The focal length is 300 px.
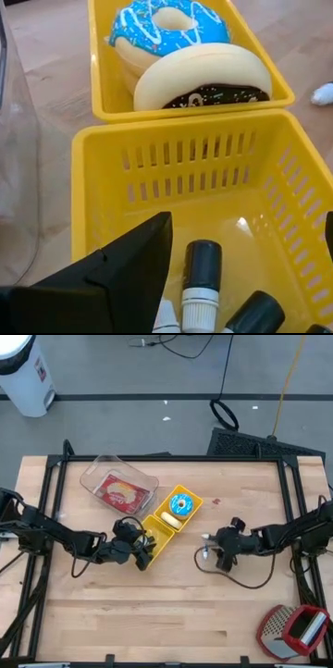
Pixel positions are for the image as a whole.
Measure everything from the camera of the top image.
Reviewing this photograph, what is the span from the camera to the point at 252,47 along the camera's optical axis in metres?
0.20

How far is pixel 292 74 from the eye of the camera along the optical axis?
0.28 metres

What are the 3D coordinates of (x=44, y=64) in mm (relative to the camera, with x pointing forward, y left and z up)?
(279, 102, 88)

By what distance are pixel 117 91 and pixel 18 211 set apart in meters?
0.10

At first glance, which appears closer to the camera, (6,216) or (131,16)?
(6,216)

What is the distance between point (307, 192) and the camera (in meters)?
0.14

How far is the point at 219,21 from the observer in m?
0.21

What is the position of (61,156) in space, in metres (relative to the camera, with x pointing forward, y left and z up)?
(0.212, 0.067, 0.006)

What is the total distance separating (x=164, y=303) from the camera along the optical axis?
0.14m

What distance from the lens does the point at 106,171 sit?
15.8 cm

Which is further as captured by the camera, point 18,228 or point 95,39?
point 95,39

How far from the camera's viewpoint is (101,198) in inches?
5.93

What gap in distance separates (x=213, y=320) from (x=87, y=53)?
9.93 inches

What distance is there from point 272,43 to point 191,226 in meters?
0.25

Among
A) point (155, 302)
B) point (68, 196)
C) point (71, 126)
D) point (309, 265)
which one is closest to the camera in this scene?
point (155, 302)

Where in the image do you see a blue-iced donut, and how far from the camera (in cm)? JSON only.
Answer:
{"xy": [165, 26], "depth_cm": 20.9}

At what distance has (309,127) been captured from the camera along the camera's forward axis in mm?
232

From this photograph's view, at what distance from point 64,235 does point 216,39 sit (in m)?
0.15
